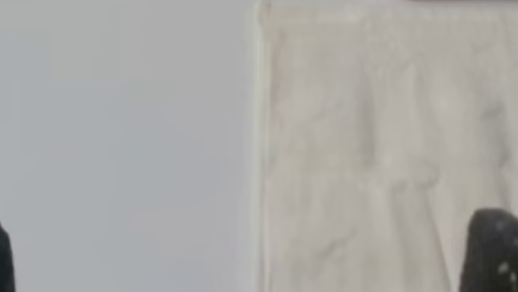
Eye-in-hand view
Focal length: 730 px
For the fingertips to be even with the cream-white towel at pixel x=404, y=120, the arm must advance 28.9 cm.
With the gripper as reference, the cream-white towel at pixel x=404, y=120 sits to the right.
